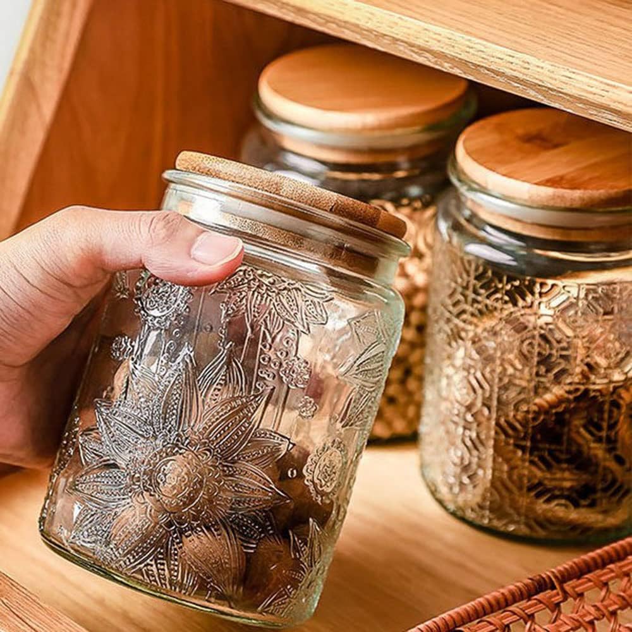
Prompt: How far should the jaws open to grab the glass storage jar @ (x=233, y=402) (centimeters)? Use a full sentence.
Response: The glass storage jar @ (x=233, y=402) has a width of 10.1 cm.

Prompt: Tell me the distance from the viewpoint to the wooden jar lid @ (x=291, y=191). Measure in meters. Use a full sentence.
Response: The distance between the lens and the wooden jar lid @ (x=291, y=191) is 0.696 m.

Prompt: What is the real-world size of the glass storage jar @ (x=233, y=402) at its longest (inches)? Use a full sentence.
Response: The estimated length of the glass storage jar @ (x=233, y=402) is 6.1 in.

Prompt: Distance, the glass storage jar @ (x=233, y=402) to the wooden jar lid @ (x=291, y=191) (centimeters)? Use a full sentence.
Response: The glass storage jar @ (x=233, y=402) and the wooden jar lid @ (x=291, y=191) are 7.7 cm apart.

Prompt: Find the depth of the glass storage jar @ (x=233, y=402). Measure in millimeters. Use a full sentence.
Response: The camera sees the glass storage jar @ (x=233, y=402) at a depth of 703 mm.

